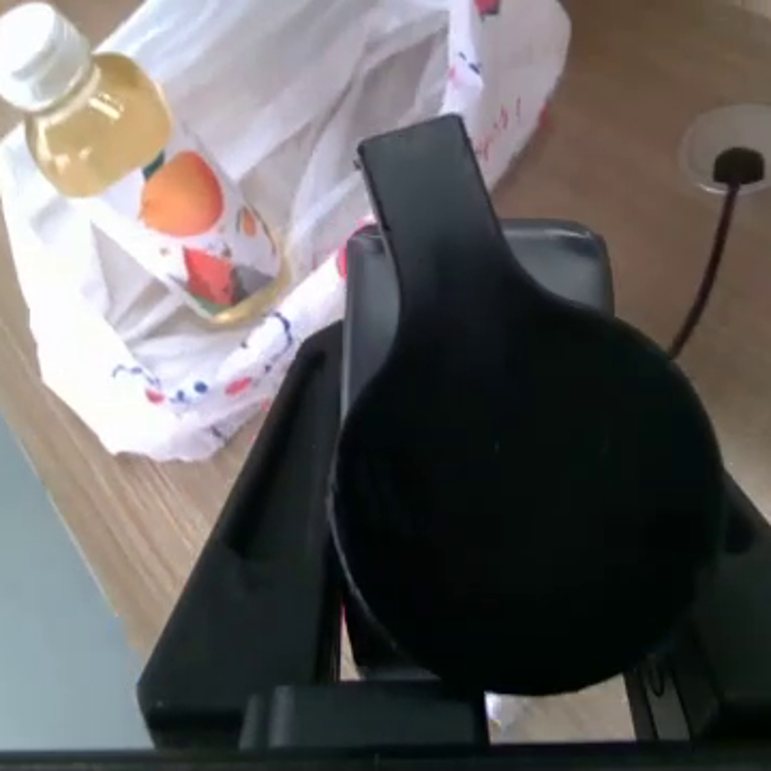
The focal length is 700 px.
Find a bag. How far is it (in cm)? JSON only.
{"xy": [352, 67], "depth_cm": 44.9}
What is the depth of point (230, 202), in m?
0.352
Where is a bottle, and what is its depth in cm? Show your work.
Position in the image: (121, 157)
Edges: (77, 207), (182, 124)
Apparent span = sqrt((182 - 77)^2 + (207 - 124)^2) = 134 px
True span: about 6.0 cm
Depth = focal length * true span / apparent span = 700 * 6.0 / 134 = 31.3 cm
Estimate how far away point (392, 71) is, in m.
0.440
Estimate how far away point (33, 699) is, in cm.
117.7
